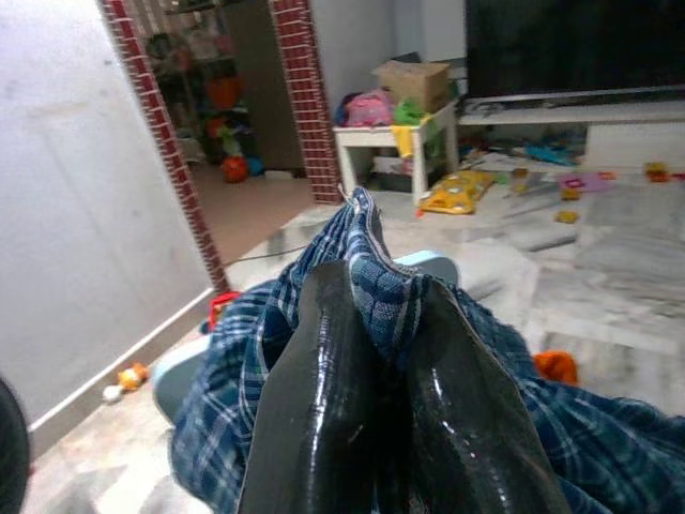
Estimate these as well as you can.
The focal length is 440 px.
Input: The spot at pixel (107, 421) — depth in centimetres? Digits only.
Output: 118.2
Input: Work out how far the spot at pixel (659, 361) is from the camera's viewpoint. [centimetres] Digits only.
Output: 103.0
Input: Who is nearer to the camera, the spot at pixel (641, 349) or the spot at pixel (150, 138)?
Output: spot at pixel (641, 349)
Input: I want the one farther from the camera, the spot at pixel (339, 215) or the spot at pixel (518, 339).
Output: spot at pixel (518, 339)
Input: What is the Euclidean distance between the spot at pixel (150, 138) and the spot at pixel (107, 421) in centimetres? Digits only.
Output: 81.0
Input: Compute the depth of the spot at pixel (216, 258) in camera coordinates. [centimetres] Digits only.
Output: 149.5
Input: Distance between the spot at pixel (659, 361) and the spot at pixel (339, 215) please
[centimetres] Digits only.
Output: 120.4
